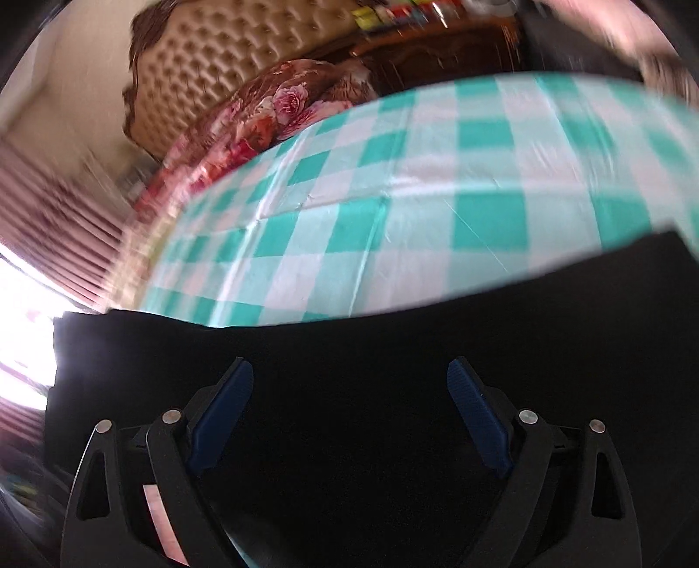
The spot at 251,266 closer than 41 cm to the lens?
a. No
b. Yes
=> b
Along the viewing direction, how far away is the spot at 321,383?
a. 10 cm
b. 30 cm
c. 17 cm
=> c
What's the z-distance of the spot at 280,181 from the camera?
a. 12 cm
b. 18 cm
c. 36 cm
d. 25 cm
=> c
